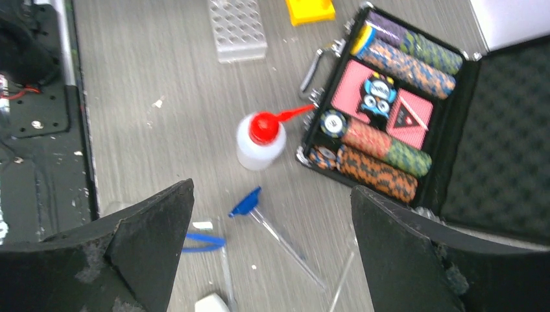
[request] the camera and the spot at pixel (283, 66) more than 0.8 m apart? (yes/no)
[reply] no
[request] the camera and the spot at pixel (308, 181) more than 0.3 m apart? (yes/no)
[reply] yes
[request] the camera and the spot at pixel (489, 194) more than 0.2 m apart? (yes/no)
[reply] yes
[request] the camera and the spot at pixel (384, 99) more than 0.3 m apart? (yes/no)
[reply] yes
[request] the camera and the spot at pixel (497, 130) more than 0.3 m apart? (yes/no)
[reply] yes
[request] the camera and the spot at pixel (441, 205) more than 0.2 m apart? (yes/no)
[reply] yes
